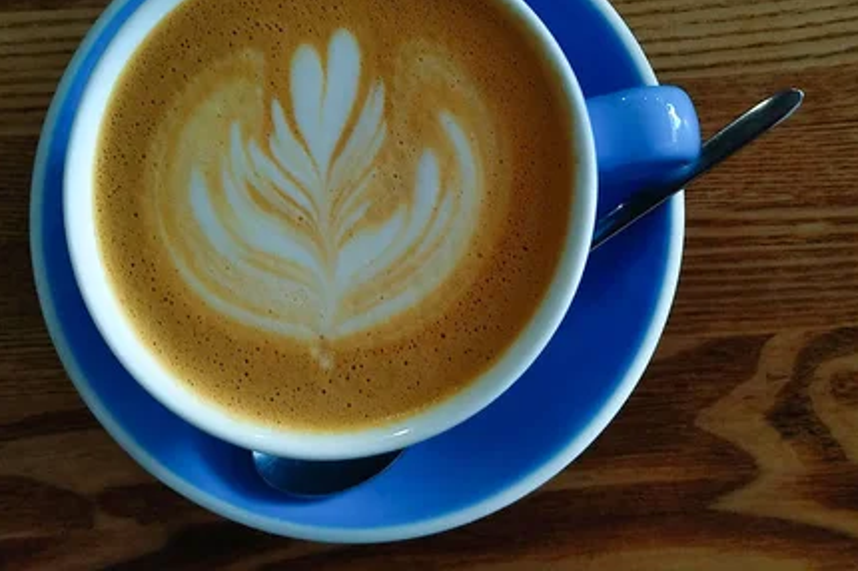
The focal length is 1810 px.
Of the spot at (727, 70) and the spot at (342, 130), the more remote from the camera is the spot at (727, 70).
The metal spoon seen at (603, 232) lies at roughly 39.5 centimeters from the camera.
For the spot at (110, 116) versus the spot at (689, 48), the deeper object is the spot at (689, 48).
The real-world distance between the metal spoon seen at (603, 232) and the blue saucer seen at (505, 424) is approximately 4.7 centimeters.
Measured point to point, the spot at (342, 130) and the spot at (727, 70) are 10.7 centimeters apart.
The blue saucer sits 39.8 centimeters from the camera.
